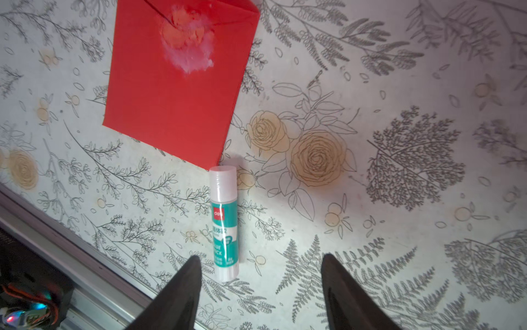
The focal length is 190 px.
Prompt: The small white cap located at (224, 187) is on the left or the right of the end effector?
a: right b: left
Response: b

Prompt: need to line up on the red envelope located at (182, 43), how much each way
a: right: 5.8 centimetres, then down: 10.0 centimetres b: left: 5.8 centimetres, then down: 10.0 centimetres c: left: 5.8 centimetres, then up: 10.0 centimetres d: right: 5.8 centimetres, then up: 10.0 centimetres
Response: c

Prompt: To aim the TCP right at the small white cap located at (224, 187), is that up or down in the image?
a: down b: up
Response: b

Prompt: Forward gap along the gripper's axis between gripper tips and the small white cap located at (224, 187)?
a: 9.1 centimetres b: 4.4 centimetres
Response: b

